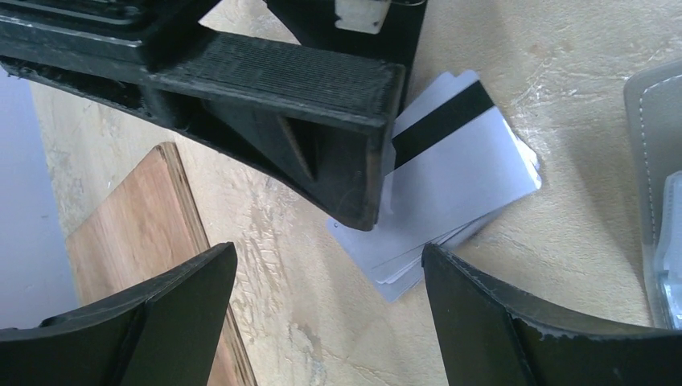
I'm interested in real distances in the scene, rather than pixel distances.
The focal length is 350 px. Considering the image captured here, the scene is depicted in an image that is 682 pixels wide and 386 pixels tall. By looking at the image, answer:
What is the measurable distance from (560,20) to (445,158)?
0.07 metres

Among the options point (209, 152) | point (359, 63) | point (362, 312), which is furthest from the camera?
point (209, 152)

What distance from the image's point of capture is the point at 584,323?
68 millimetres

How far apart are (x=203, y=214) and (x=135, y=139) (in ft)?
0.38

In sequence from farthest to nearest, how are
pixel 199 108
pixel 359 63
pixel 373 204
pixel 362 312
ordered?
1. pixel 362 312
2. pixel 373 204
3. pixel 199 108
4. pixel 359 63

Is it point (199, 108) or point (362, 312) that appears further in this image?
point (362, 312)

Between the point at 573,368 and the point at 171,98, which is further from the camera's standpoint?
the point at 171,98

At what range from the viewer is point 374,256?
0.17 metres

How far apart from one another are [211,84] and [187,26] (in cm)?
1.8

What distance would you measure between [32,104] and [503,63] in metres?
0.57

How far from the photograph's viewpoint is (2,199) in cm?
40.6

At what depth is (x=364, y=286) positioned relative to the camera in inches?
7.54

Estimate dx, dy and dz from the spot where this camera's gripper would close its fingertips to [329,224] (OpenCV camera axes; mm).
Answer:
(-1, -10, 29)

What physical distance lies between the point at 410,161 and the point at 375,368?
118 mm

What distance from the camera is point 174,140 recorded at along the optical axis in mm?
279

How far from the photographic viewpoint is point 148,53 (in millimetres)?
72

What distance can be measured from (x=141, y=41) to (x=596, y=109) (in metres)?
0.15

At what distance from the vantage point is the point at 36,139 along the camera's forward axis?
0.44 metres

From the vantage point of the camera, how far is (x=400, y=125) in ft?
0.50

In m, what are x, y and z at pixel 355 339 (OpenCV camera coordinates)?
(0.005, 0.082, 0.197)

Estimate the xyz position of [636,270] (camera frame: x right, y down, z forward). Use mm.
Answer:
(109, 28, 128)

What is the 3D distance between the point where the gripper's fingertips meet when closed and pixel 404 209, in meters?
0.04

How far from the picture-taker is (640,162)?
0.10 meters

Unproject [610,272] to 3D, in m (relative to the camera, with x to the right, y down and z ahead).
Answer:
(0.102, 0.029, 0.132)

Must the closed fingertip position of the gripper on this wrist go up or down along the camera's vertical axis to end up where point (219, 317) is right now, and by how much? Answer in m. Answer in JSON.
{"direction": "down", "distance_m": 0.021}

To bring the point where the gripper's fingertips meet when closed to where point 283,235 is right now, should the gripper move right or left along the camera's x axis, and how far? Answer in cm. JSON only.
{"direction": "left", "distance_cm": 3.2}

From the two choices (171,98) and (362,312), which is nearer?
(171,98)
